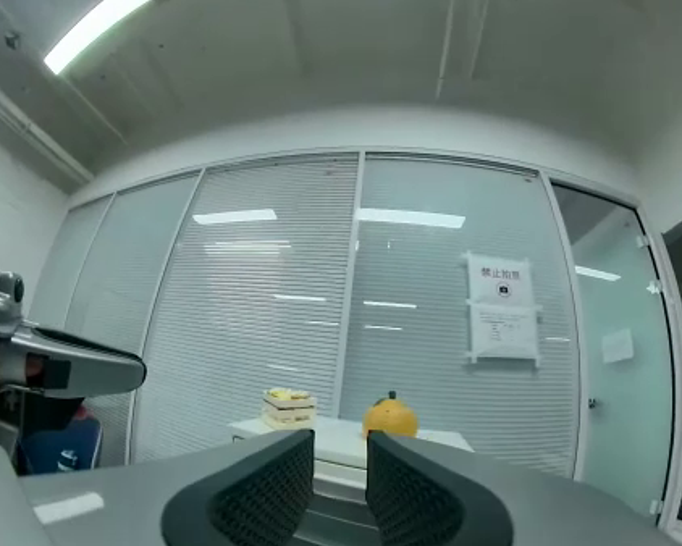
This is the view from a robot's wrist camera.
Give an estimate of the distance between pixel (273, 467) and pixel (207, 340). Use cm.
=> 115.5
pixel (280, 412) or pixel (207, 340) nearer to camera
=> pixel (280, 412)
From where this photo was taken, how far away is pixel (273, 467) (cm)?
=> 7.0
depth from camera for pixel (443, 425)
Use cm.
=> 77.0
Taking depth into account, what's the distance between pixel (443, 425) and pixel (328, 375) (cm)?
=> 49.4
